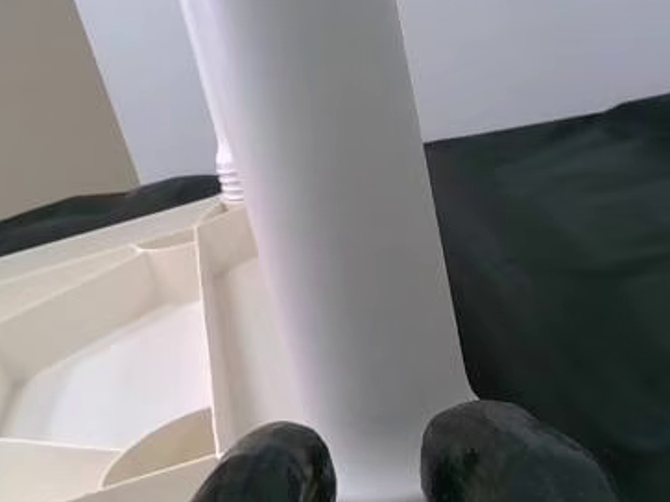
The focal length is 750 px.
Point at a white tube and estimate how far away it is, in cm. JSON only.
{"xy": [299, 43], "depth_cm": 11.8}
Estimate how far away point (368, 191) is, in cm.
12.7
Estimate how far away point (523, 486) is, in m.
0.073
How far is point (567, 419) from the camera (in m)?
0.238
